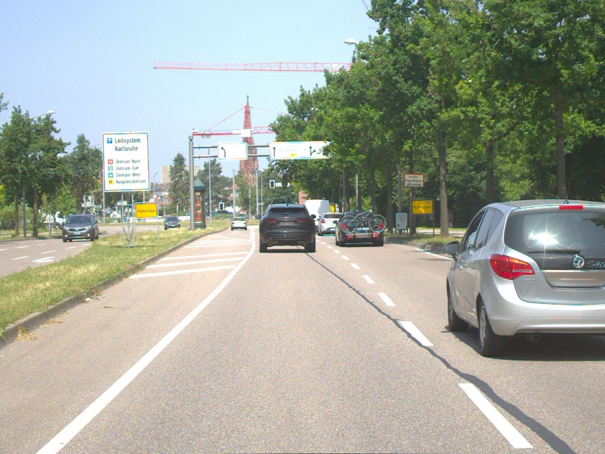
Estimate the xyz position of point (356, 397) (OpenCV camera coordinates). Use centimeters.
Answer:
(43, 134, 1024)

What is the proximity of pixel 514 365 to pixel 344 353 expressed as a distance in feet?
6.19

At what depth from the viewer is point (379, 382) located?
1117cm

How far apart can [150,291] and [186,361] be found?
33.0 ft

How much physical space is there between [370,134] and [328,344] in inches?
2344

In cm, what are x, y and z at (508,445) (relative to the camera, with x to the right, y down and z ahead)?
(133, 139, 833)

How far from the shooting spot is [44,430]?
8841mm

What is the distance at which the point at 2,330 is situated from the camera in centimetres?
1397

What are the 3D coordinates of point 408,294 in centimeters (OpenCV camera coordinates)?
(181, 115, 2209)

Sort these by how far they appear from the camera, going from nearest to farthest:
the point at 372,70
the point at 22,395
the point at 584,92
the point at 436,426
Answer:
the point at 436,426 → the point at 22,395 → the point at 584,92 → the point at 372,70

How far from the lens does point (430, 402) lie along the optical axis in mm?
10082

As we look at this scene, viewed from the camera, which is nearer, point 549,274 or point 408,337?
point 549,274

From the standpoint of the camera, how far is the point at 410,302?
66.2ft

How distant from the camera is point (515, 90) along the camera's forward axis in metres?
35.2

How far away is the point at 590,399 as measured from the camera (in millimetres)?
10190

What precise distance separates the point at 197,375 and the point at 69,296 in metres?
7.79

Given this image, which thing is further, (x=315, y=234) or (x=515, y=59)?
(x=315, y=234)

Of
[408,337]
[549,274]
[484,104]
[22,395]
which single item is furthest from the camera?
[484,104]

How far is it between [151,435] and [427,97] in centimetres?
4259

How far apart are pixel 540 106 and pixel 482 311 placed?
2208 cm

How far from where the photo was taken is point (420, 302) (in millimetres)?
20479

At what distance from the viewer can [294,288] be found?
77.9 ft
